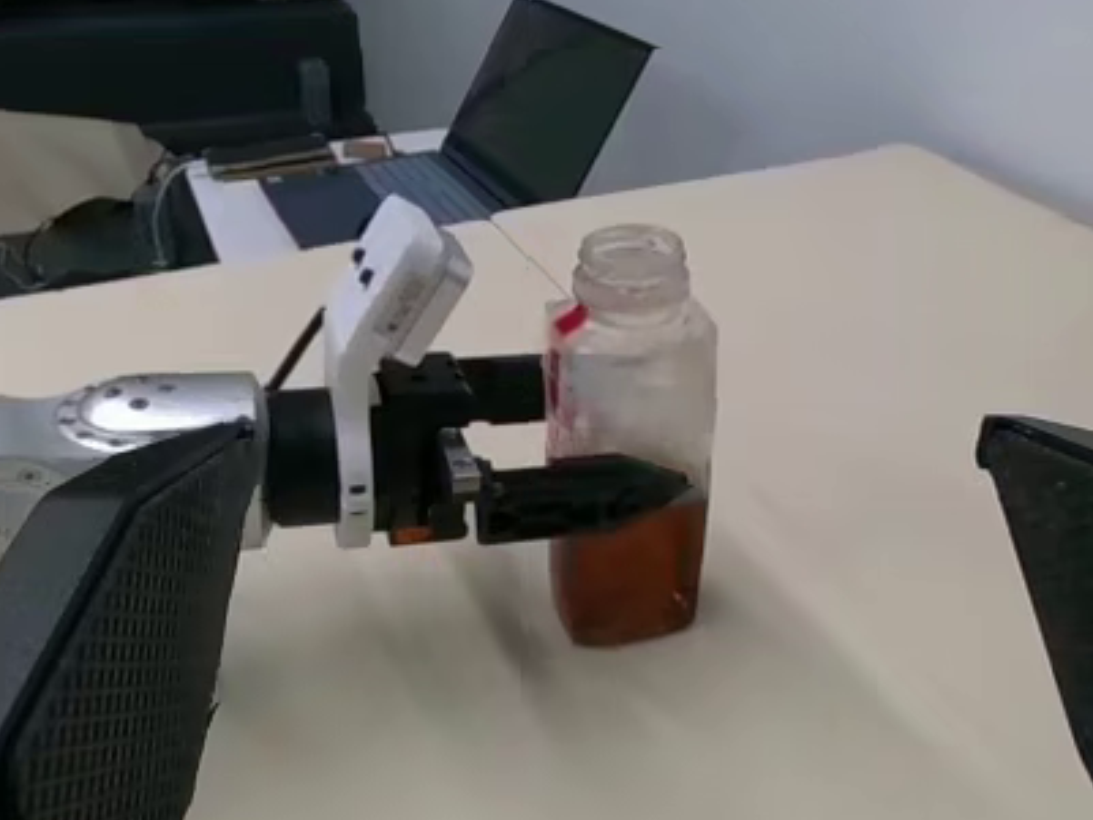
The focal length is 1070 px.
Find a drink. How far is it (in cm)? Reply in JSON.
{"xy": [630, 568], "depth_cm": 38.4}
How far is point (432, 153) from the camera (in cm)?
106.8
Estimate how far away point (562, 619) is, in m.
0.41
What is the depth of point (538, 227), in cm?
72.7
